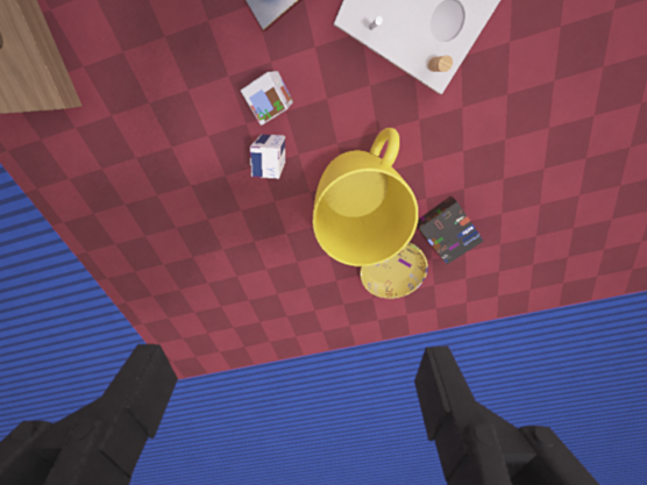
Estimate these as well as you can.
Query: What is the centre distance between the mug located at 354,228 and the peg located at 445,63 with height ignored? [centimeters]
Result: 14.1 centimeters
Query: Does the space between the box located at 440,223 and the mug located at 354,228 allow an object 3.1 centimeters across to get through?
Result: yes
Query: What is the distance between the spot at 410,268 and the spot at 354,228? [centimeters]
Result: 11.2 centimeters
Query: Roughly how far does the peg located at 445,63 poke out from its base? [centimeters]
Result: 3.4 centimeters
